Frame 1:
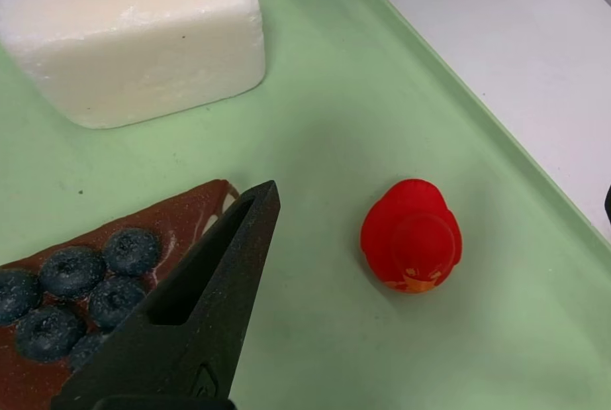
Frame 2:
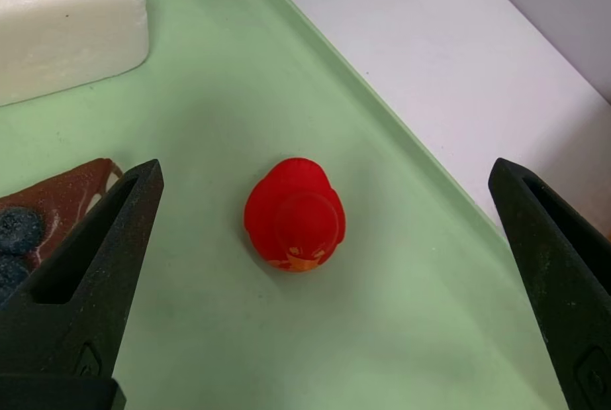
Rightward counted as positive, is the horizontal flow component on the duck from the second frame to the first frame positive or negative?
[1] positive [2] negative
1
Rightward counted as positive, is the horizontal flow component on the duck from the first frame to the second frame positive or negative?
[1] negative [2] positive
1
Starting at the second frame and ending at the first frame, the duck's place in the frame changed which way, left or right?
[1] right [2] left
1
